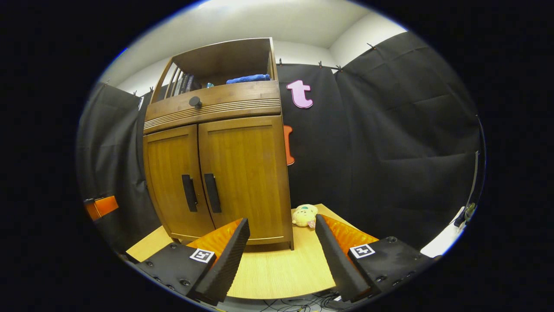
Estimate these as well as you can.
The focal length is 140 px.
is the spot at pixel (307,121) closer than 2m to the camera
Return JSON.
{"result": true}
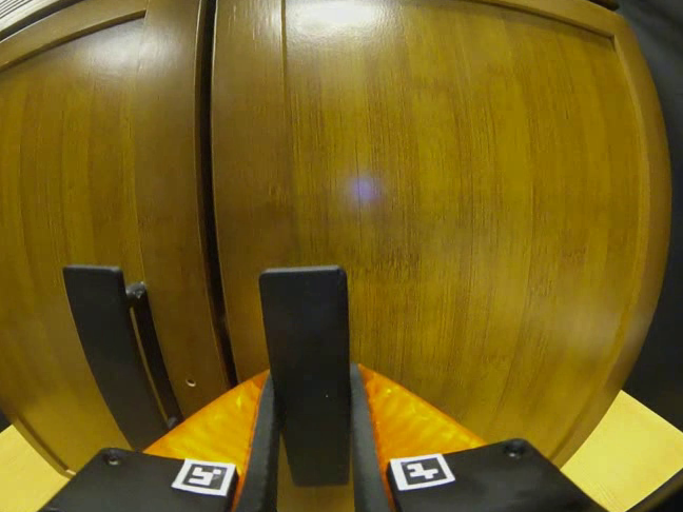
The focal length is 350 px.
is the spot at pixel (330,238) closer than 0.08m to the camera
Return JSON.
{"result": false}
